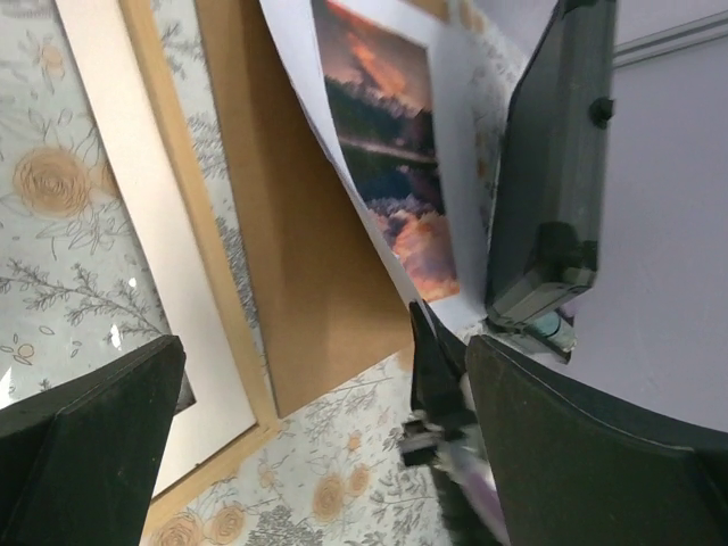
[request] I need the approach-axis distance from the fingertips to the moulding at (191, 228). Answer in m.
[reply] About 0.155 m, forward only.
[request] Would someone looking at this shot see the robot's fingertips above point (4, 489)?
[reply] Yes.
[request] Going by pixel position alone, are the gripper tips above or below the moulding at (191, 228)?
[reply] The gripper tips appear below the moulding at (191, 228) in the picture.
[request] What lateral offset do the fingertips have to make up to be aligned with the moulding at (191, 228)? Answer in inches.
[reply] That's 3.7 in left.
